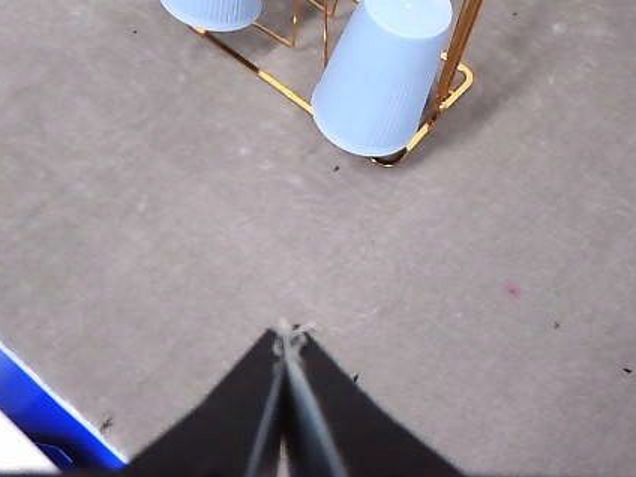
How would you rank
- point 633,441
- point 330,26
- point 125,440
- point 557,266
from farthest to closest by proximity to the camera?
point 330,26 > point 557,266 > point 633,441 > point 125,440

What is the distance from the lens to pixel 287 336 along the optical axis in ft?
0.417

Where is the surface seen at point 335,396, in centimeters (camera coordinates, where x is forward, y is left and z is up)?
(10.1, -0.3, -2.3)

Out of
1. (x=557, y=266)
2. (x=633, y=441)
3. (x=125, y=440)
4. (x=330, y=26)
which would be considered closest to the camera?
(x=125, y=440)

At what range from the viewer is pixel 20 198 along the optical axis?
48.5 centimetres

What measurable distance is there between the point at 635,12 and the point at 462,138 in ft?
0.736

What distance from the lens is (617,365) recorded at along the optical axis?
474 millimetres

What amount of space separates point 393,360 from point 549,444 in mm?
110

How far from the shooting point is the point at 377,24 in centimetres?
39.8

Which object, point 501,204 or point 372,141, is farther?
point 501,204

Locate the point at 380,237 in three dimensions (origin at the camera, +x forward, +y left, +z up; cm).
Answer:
(50.1, -4.6, 0.1)

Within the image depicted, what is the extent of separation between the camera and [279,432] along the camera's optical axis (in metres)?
0.116

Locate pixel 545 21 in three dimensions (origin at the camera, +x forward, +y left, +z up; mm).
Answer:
(606, -202, 194)

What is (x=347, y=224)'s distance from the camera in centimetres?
50.3

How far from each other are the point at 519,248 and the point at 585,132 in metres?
0.126

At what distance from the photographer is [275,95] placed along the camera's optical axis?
547 millimetres

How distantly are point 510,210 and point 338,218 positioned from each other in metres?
0.132

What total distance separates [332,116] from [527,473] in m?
0.264

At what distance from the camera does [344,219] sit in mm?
505

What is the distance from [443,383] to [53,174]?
1.042ft

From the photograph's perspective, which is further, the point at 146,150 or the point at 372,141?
the point at 146,150

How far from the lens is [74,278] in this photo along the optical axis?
1.524 ft

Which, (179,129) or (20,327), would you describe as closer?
(20,327)
